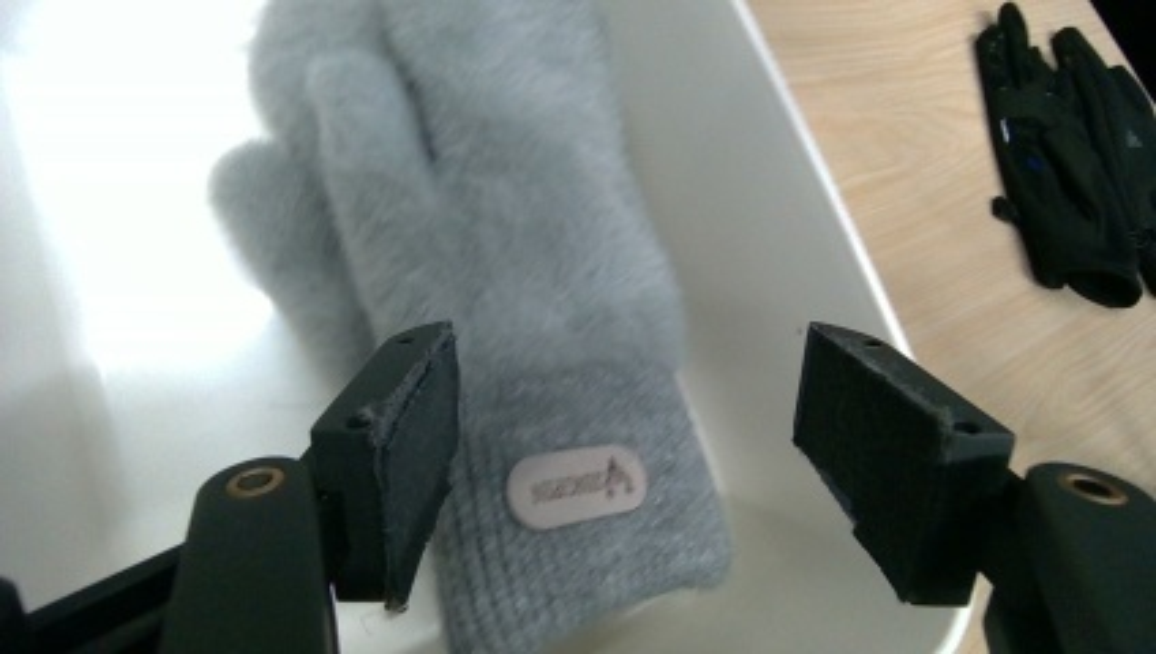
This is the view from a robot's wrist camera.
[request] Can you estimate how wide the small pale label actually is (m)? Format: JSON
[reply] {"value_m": 0.015}
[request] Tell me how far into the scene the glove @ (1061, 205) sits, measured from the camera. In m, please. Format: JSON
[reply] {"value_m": 0.362}
